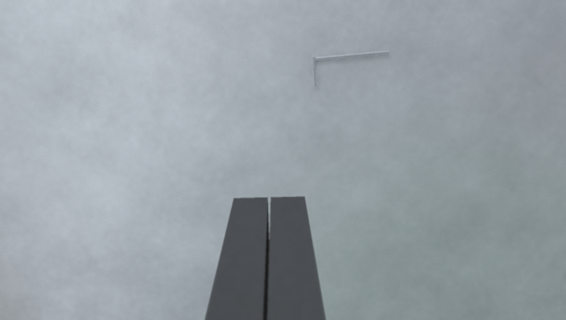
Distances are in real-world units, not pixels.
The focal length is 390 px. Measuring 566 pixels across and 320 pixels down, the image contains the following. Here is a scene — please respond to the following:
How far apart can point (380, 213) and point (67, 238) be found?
1.044ft

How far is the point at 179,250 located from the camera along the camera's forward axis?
0.400 m

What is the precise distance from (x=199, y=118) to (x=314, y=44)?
120mm

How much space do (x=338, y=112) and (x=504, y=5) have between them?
0.158 metres

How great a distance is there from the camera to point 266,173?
36.8 centimetres

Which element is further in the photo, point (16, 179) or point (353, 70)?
point (16, 179)

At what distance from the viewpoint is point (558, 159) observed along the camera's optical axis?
0.362 m

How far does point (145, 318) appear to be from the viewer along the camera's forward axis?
434 millimetres

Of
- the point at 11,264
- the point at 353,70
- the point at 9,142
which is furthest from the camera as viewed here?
the point at 11,264

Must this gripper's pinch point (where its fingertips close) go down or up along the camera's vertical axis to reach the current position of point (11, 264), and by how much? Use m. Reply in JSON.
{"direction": "down", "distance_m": 0.087}

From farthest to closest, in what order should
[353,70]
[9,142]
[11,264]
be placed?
[11,264] → [9,142] → [353,70]

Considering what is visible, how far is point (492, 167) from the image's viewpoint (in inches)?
14.37

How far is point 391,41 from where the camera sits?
1.062ft

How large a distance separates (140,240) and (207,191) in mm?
92

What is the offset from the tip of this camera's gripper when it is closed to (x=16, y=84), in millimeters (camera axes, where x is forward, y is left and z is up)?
(188, 228, 90)

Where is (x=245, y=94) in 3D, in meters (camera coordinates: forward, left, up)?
(0.340, 0.033, 0.058)

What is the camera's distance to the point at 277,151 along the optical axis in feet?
1.181

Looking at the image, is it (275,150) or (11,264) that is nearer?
(275,150)

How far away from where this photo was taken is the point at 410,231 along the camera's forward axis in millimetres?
391

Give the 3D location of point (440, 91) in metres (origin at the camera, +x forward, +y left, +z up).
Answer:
(0.339, -0.138, 0.061)

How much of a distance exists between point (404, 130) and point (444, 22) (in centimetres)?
9.5

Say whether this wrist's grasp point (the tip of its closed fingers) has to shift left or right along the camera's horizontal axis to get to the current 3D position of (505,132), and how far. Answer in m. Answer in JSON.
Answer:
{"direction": "right", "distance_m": 0.208}

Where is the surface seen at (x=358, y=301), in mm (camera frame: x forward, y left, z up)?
(424, -83, -155)

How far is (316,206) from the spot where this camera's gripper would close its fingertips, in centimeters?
23.5

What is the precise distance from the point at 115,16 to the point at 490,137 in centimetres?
34.4

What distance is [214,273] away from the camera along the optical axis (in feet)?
1.348

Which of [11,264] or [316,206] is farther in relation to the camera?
[11,264]
